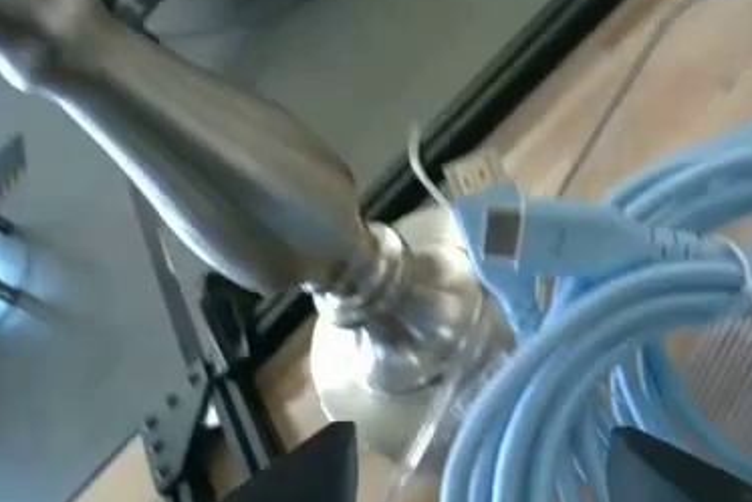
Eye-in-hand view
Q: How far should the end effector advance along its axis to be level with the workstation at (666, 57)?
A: Around 26.9 centimetres to go.
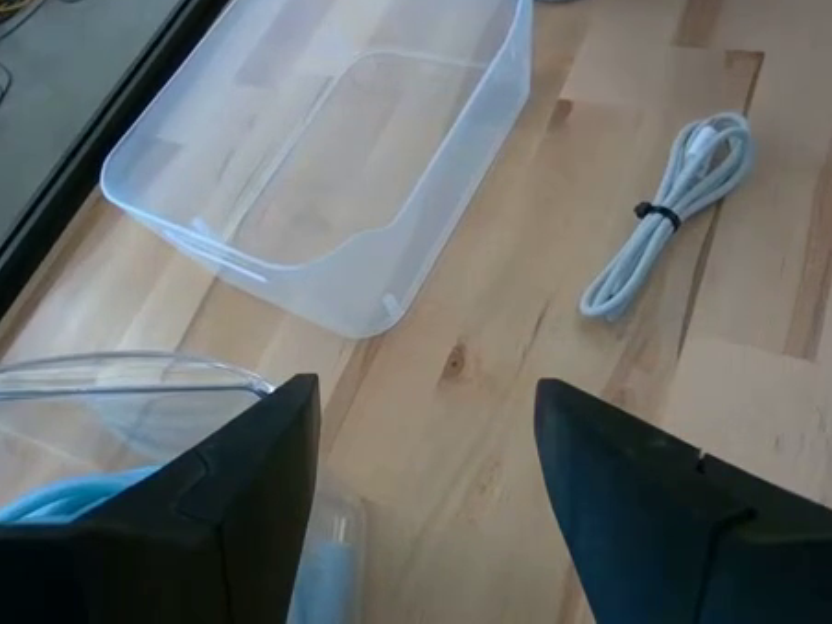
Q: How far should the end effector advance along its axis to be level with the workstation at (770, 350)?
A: Around 10.9 centimetres to go.
